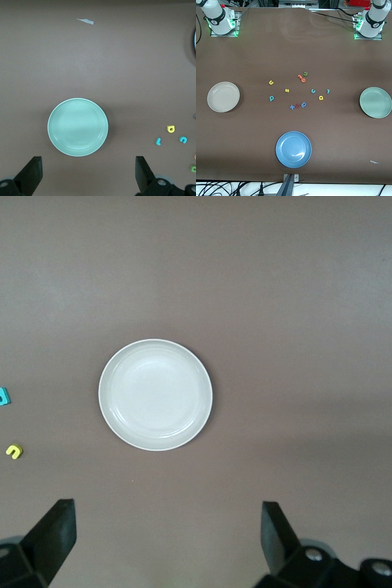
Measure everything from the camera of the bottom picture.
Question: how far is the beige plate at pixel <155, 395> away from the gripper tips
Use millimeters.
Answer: roughly 410 mm

